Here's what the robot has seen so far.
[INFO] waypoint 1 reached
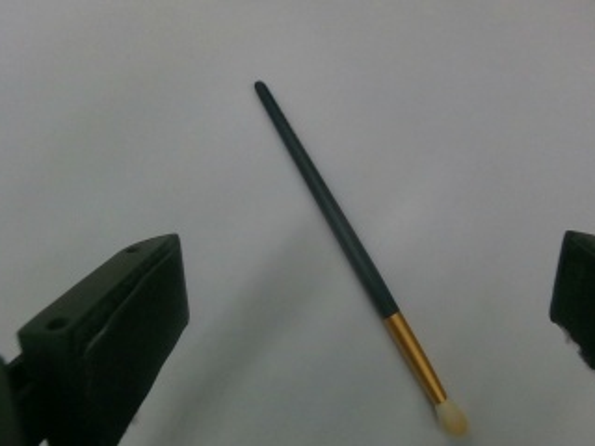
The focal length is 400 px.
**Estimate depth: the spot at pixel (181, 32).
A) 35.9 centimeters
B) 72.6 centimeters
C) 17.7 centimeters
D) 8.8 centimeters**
C

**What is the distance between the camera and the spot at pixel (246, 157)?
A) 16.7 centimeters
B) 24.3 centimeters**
A

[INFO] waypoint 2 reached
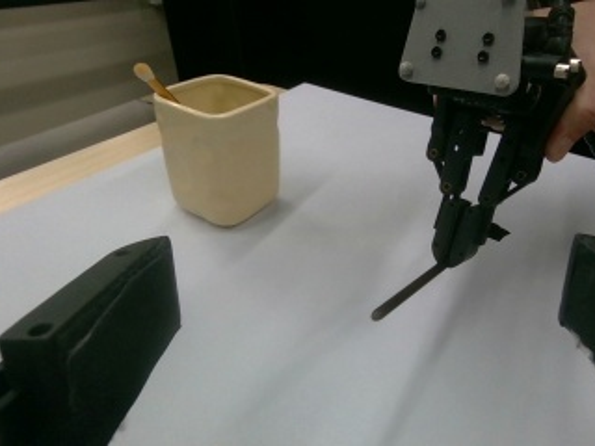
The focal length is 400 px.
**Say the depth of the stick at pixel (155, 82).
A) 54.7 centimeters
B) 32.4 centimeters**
B

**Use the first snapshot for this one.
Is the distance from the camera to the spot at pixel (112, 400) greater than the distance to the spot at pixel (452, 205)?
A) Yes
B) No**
B

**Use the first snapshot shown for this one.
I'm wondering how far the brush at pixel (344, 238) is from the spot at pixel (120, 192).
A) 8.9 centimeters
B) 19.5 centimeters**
A

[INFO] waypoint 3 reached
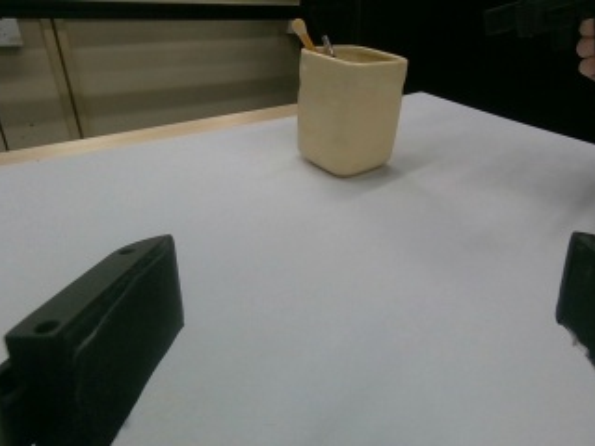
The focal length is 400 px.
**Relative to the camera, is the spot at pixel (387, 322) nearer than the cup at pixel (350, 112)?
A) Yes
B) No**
A

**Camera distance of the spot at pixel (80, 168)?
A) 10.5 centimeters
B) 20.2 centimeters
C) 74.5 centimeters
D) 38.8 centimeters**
D

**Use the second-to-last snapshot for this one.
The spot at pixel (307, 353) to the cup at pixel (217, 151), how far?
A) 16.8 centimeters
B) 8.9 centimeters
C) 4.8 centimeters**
A

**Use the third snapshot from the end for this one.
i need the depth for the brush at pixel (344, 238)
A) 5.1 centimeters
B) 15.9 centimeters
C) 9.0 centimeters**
B

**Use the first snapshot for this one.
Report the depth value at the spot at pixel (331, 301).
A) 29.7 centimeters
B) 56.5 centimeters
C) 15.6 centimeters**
C

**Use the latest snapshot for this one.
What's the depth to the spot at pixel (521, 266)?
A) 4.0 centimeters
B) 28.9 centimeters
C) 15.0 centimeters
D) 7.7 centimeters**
B

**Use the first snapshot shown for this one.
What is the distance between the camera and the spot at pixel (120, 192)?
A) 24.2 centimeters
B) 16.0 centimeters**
B

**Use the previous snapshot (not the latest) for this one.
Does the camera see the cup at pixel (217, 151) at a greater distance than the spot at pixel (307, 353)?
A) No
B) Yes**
B

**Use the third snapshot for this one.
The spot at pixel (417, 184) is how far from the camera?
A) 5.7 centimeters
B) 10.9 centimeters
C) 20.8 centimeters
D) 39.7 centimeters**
D

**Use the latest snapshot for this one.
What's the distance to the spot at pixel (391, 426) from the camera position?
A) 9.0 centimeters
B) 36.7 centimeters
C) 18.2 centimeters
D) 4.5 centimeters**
C

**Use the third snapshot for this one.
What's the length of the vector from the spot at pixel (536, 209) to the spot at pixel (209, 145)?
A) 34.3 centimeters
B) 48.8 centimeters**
A

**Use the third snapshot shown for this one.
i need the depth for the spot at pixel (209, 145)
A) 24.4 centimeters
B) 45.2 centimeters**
B

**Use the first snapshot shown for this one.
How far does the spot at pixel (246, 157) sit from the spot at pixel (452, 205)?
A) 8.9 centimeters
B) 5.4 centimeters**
A

